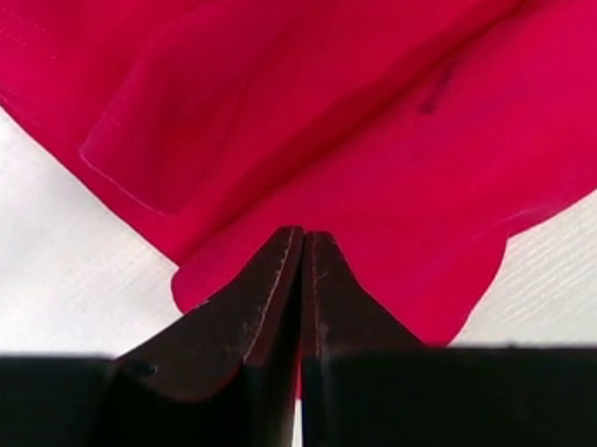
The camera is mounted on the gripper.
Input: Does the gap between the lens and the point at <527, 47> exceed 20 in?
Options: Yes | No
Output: No
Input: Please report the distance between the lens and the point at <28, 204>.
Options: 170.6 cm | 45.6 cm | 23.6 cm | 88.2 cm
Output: 23.6 cm
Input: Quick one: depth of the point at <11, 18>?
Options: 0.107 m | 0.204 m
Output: 0.204 m
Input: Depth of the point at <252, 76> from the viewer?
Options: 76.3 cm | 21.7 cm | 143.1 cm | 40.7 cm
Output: 21.7 cm
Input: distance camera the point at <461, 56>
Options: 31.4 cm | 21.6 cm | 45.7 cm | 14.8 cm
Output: 21.6 cm
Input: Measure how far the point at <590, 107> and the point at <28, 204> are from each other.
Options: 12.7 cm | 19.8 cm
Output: 19.8 cm
